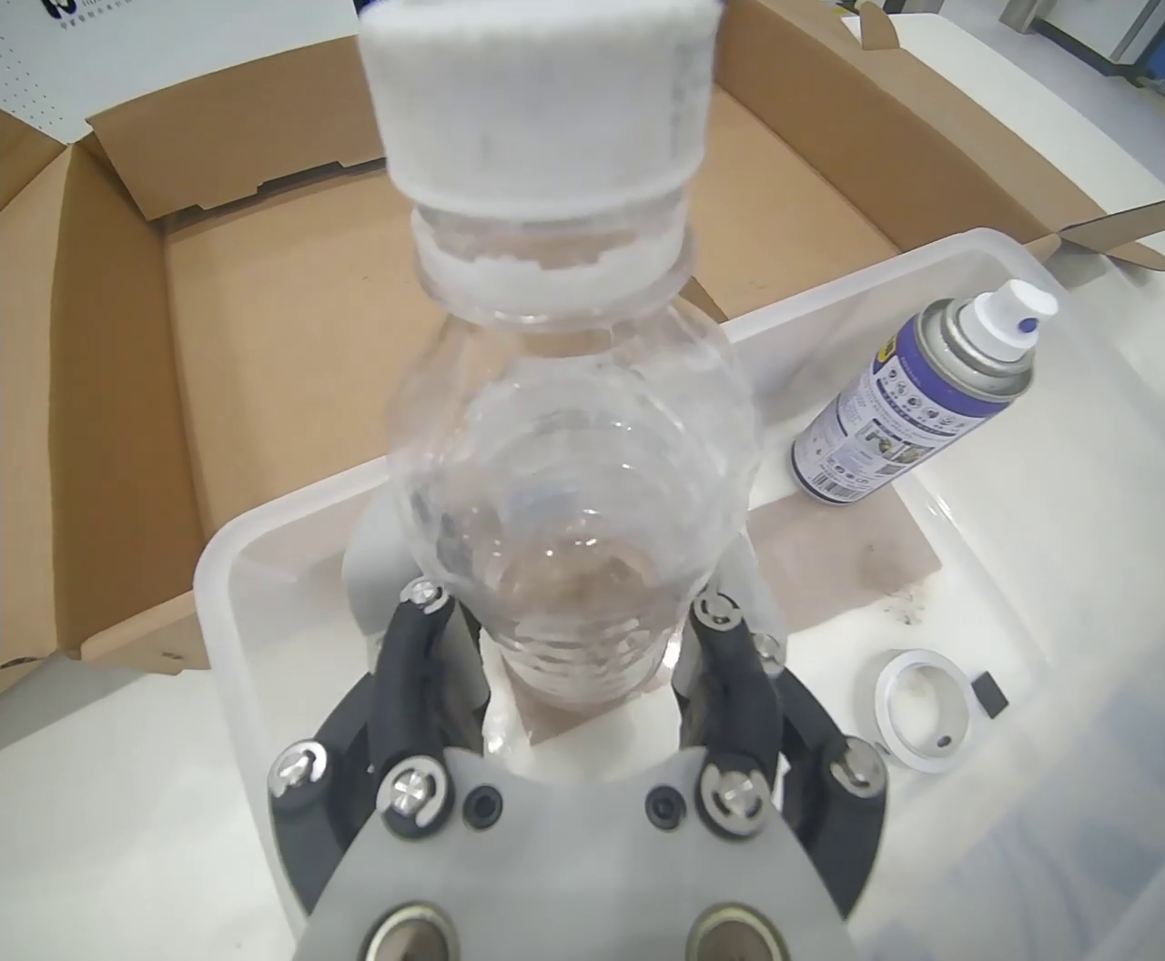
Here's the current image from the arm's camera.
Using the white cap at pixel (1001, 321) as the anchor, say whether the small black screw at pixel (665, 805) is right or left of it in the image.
left
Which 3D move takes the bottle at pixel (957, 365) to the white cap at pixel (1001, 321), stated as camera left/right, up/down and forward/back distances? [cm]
right by 0.8 cm, then up by 1.1 cm, then back by 0.9 cm
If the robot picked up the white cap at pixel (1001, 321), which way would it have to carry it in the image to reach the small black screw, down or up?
down
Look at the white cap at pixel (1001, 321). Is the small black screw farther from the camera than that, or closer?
closer
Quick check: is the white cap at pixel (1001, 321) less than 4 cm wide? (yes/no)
yes
